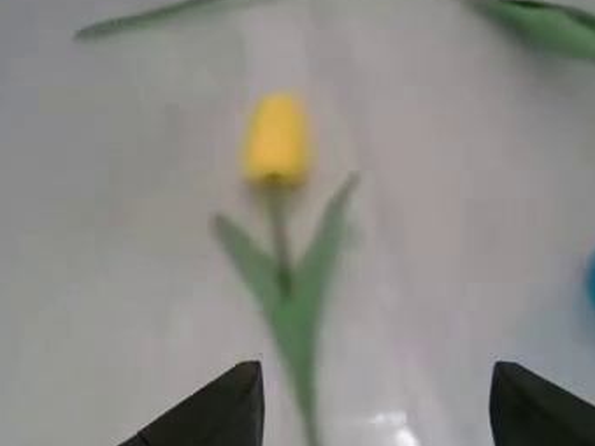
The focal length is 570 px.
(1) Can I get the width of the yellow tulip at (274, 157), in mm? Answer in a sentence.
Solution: The true width of the yellow tulip at (274, 157) is 31 mm.
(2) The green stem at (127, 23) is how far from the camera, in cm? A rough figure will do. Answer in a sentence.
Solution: Seen from the camera, the green stem at (127, 23) lies at a depth of 35 cm.
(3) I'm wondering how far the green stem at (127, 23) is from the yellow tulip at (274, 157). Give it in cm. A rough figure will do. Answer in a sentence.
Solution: A string stretched from the yellow tulip at (274, 157) to the green stem at (127, 23) would measure 16 cm.
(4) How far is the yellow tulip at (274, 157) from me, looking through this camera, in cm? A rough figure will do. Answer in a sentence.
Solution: The yellow tulip at (274, 157) appears at a camera distance of 27 cm.
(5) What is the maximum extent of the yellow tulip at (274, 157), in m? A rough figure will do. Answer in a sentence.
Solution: The longest visible dimension of the yellow tulip at (274, 157) is 0.04 m.
